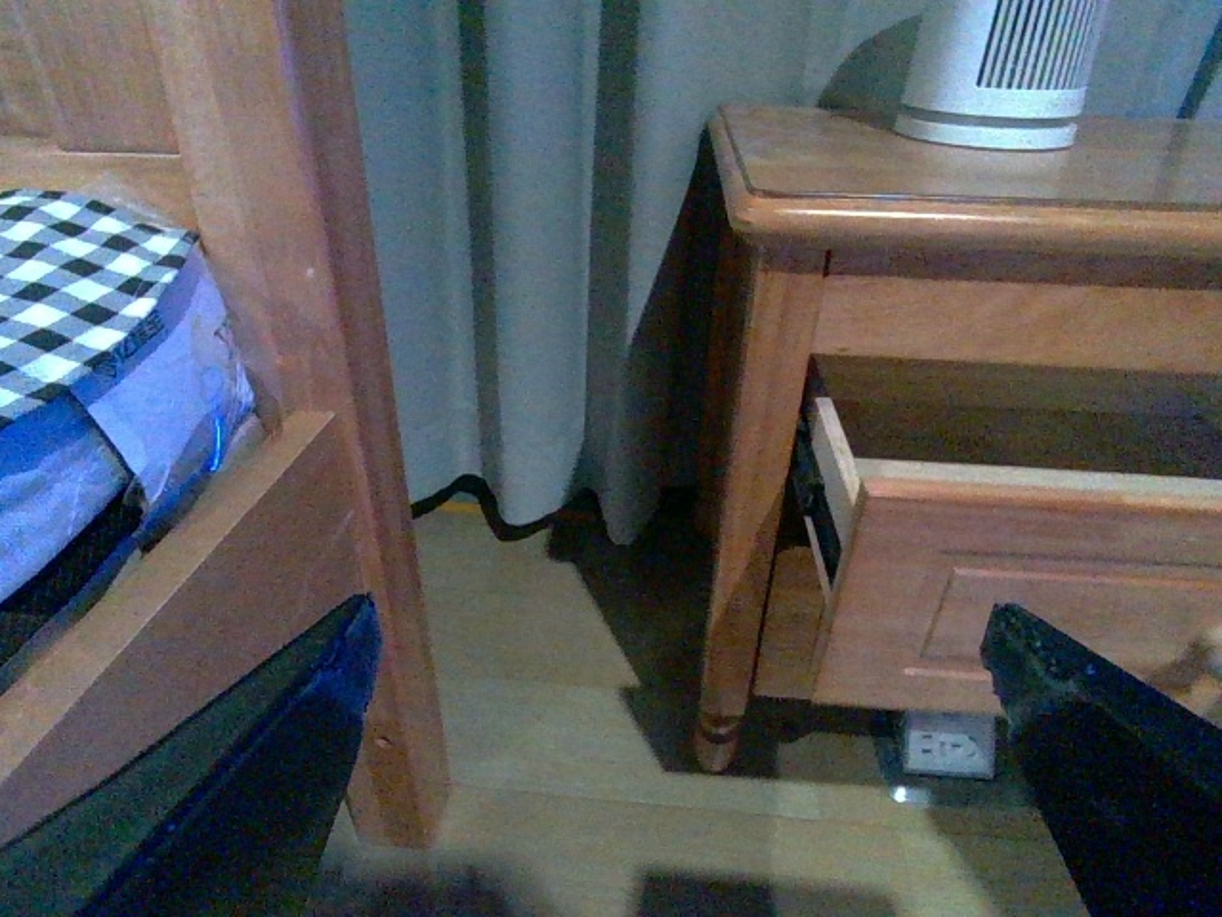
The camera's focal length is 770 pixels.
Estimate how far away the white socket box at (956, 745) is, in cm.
67.2
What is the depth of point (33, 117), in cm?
35.6
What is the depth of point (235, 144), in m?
0.32
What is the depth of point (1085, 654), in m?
0.09
